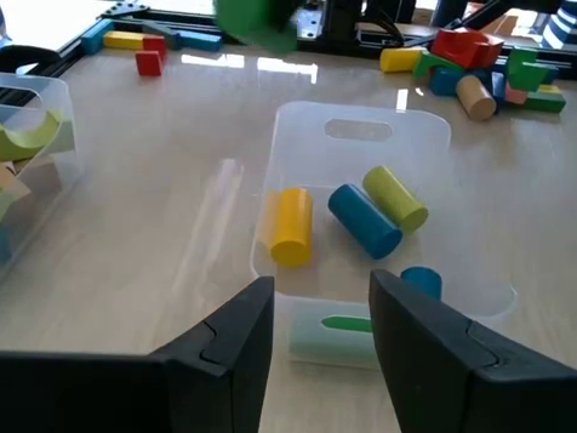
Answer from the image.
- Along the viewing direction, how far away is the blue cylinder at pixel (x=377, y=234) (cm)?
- 29.1 cm.
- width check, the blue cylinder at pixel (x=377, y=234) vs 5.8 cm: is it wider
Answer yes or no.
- No.
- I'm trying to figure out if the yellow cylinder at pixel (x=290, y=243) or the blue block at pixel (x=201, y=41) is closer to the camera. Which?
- The yellow cylinder.
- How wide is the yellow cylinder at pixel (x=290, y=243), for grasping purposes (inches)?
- 1.1 in.
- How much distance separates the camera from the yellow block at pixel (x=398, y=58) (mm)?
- 545 mm.
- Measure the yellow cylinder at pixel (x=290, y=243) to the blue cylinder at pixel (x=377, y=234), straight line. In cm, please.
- 6.6 cm.
